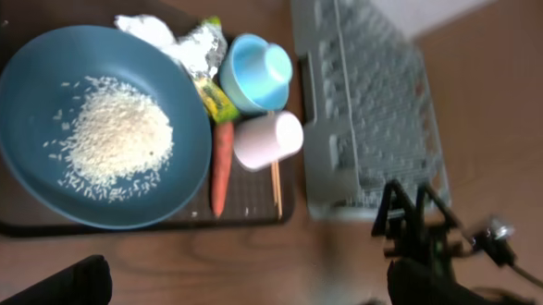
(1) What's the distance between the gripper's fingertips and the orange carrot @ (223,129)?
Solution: The fingertips are 326 mm from the orange carrot @ (223,129).
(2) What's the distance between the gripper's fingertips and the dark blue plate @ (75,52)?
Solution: The fingertips are 307 mm from the dark blue plate @ (75,52).
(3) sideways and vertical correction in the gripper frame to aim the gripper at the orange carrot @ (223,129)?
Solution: To center the orange carrot @ (223,129) on the tool axis, the gripper moves 35 mm left and 62 mm down.
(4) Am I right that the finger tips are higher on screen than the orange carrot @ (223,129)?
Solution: No.
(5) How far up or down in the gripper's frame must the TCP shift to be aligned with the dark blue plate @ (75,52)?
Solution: The up/down move of the end effector in its own frame that lines it up with the dark blue plate @ (75,52) is 44 mm up.
